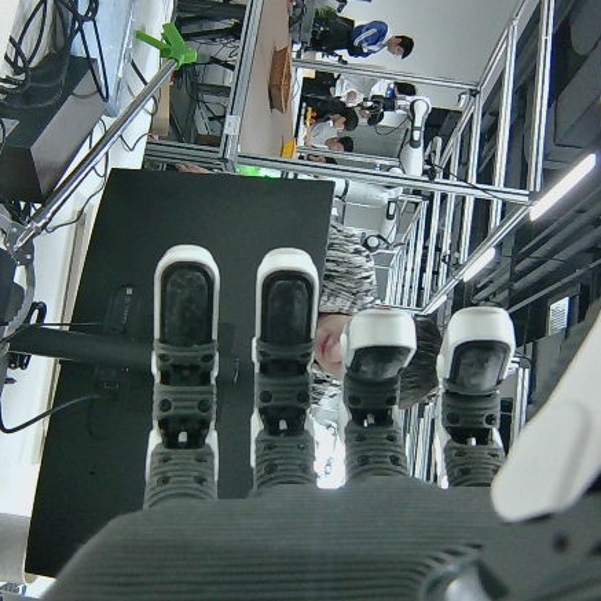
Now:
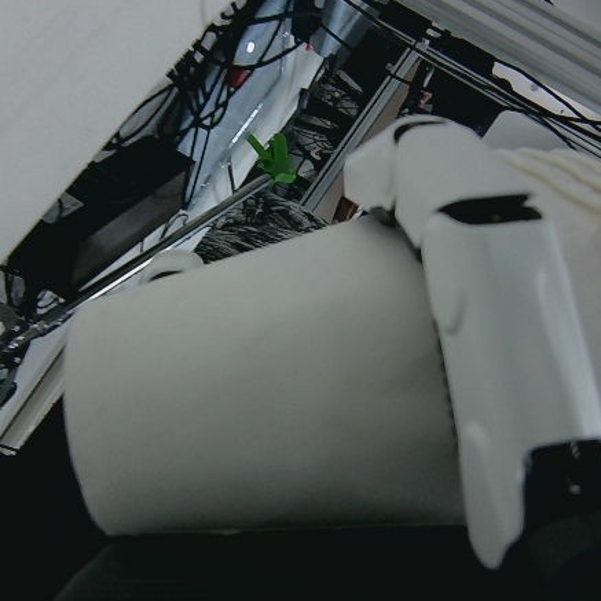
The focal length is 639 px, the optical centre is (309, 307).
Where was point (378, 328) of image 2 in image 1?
out of view
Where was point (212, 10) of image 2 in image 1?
out of view
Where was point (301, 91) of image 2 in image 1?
out of view
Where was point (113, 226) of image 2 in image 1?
[52, 129]
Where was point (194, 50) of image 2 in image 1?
out of view
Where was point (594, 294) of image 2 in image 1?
out of view
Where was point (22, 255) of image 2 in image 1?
out of view
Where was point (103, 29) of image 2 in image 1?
out of view
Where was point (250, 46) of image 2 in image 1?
out of view
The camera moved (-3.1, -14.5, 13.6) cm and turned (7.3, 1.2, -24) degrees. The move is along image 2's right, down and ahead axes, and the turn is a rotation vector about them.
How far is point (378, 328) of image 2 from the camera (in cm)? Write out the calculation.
Match in image 1: out of view, so can't triangulate
Depth ≈ 10.5 cm
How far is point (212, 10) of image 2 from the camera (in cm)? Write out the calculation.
Match in image 1: out of view, so can't triangulate
Depth ≈ 56.1 cm
